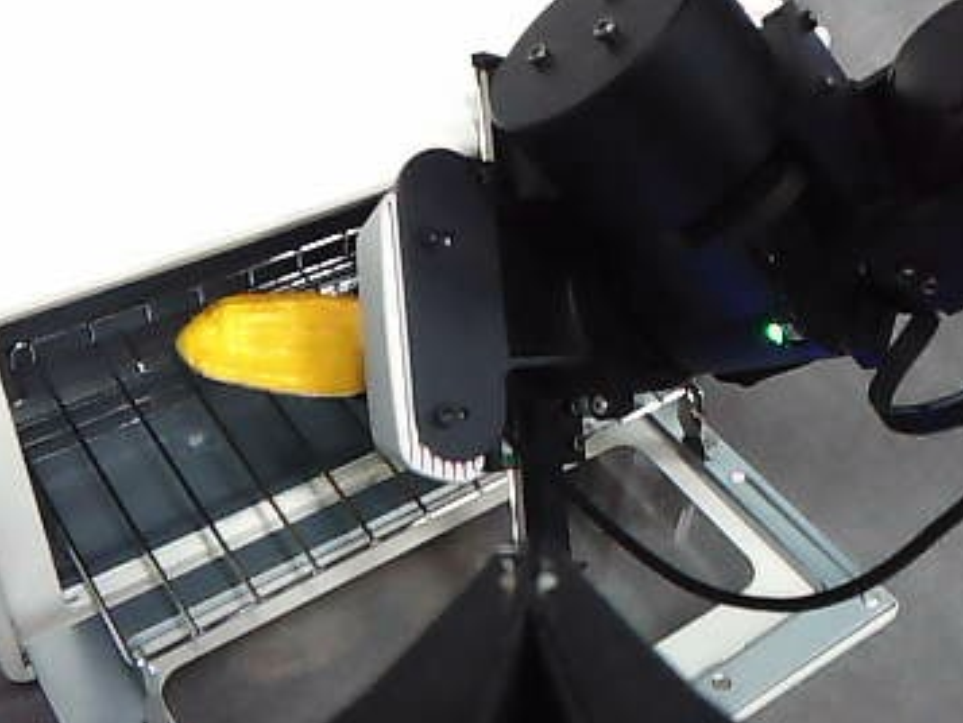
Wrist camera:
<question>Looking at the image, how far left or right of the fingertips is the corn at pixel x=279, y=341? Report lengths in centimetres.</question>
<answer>It's 7.2 cm to the left.</answer>
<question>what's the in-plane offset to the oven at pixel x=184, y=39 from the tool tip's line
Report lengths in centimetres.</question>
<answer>I'd say 12.1 cm to the left and 1.8 cm up.</answer>
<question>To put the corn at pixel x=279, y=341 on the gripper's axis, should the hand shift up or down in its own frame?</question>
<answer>For pointing at the corn at pixel x=279, y=341, the required vertical shift in the gripper frame is down.</answer>
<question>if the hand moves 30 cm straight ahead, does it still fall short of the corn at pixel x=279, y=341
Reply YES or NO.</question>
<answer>NO</answer>
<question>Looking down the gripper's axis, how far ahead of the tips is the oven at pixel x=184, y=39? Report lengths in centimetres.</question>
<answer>33.5 cm in the pointing direction.</answer>
